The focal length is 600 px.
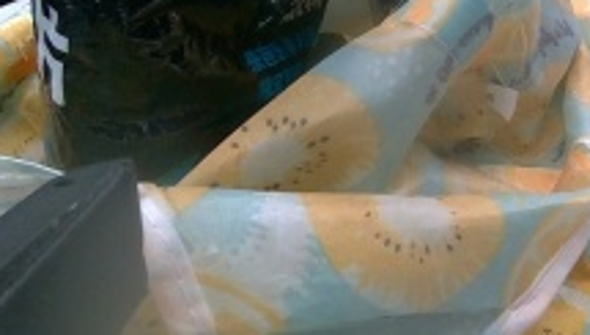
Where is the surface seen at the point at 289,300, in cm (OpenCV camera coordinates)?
(-0.1, 2.7, 12.3)

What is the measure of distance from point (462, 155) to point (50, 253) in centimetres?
12.0

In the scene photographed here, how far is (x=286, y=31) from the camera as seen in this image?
0.160 metres

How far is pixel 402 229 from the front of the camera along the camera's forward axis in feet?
0.420

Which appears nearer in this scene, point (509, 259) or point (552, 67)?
point (509, 259)

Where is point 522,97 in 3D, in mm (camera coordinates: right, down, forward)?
(64, -20, 161)

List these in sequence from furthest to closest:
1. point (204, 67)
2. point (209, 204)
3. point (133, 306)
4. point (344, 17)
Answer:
1. point (344, 17)
2. point (204, 67)
3. point (209, 204)
4. point (133, 306)

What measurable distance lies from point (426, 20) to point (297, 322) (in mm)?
69

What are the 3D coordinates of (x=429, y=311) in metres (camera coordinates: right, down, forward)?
(0.031, 0.032, 0.133)

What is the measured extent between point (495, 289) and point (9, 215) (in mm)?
106

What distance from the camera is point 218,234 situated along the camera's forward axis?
121mm

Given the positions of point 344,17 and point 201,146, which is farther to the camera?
point 344,17

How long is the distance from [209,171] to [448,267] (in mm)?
57

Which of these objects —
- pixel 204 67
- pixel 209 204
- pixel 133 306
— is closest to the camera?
pixel 133 306

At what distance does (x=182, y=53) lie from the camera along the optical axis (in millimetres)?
137

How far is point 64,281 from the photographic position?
0.070 meters

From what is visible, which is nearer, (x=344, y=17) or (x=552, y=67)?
(x=552, y=67)

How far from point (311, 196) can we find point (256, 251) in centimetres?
1.6

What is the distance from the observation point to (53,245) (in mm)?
68

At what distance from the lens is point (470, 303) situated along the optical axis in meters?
0.137

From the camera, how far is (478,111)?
0.517ft

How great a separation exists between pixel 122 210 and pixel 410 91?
0.067 metres

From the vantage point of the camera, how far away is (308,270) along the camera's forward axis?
4.88 inches
